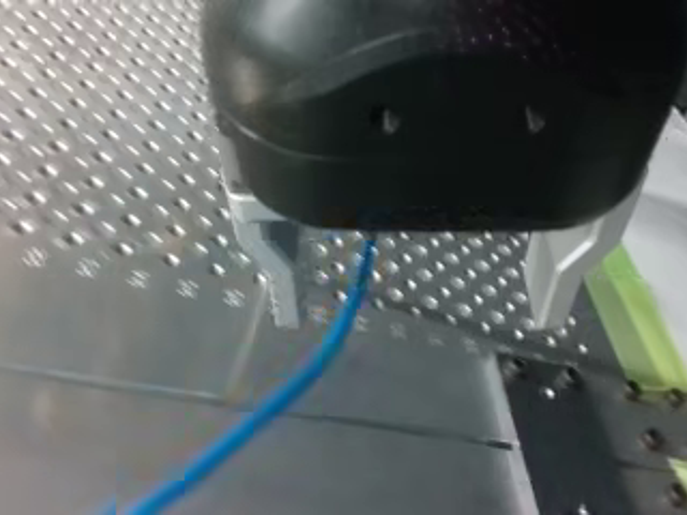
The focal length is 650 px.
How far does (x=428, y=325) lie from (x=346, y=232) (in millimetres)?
69

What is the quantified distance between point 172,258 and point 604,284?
0.872ft

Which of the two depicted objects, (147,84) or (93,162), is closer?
(93,162)

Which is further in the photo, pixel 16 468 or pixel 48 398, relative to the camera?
pixel 48 398

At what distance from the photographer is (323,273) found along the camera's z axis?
323 mm

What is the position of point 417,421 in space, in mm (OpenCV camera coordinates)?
(32, 70, 276)

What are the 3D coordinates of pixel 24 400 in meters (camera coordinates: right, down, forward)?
(-0.108, 0.049, 0.226)

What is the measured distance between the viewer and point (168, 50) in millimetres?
424

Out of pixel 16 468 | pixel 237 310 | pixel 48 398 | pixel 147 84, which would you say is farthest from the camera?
pixel 147 84

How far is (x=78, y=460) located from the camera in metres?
0.218

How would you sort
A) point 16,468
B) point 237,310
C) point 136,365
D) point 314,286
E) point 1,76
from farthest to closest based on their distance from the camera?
point 1,76 → point 314,286 → point 237,310 → point 136,365 → point 16,468

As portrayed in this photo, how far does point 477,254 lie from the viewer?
382 millimetres

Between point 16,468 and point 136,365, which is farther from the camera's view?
point 136,365

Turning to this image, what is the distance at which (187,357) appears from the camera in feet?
0.856

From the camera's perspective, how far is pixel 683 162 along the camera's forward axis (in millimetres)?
658

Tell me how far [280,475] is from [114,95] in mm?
238

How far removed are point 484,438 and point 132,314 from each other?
15.8 cm

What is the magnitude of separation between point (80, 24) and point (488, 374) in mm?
319

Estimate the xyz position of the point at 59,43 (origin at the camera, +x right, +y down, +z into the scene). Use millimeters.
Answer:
(-163, -122, 387)

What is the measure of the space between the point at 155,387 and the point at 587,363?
223mm

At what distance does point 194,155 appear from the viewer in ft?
1.171

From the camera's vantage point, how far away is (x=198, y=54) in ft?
1.429

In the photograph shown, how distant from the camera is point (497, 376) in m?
0.308
